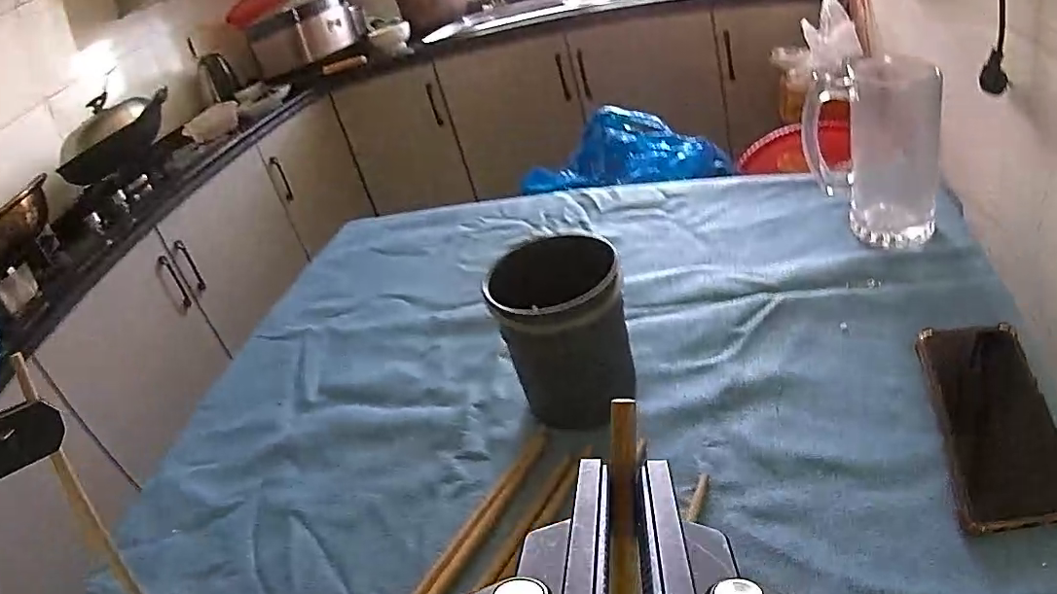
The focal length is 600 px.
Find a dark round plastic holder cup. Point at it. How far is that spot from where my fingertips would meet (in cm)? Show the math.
Where the fingertips would meet: at (617, 485), depth: about 12.9 cm
Dark round plastic holder cup: at (564, 331), depth: about 32.8 cm
Ahead = object depth - fingertip depth = 32.8 - 12.9 = 19.9 cm
Right of the fingertips: about -2.7 cm
Down from the fingertips: about -3.1 cm
Total distance = sqrt(ahead^2 + right^2 + down^2) = sqrt(19.9^2 + (-2.7)^2 + (-3.1)^2) = 20.3 cm
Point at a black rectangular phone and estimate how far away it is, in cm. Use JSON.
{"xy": [1000, 427], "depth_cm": 30.2}
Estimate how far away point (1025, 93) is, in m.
0.506
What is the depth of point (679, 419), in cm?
37.3
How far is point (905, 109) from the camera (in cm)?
40.2
